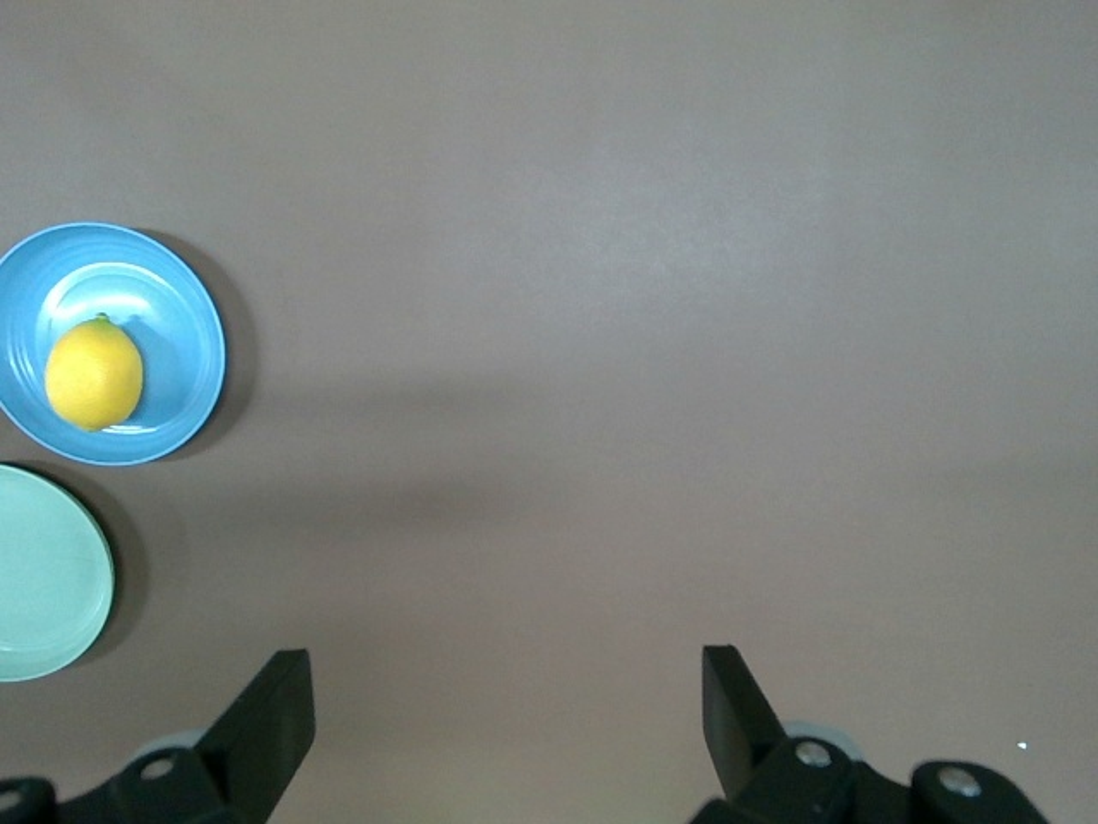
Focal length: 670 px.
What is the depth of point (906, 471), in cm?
58.4
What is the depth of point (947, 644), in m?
0.611
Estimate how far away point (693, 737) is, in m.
0.622
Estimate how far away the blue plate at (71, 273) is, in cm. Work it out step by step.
Physical size ≈ 19.7 cm
Edges: (113, 225), (113, 464)
Apparent size = 464 − 225 = 239 px
Distance = focal length × physical size / apparent size = 670 × 19.7 / 239 = 55.2 cm
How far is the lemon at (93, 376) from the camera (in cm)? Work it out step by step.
Physical size ≈ 7.6 cm
Edges: (57, 413), (130, 340)
Apparent size = √((130 − 57)² + (413 − 340)²) = 103 px
Distance = focal length × physical size / apparent size = 670 × 7.6 / 103 = 49.4 cm
